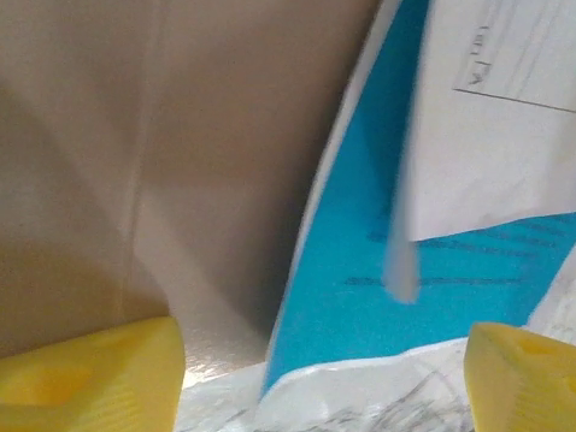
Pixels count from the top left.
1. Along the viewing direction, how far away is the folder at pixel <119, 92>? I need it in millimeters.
It's about 65 mm away.
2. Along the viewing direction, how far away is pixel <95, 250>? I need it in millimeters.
It's about 77 mm away.
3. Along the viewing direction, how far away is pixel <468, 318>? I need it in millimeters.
It's about 191 mm away.
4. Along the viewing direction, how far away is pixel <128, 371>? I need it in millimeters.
It's about 74 mm away.
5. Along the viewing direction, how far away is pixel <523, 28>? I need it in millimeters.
It's about 108 mm away.
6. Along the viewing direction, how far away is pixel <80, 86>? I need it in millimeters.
It's about 62 mm away.
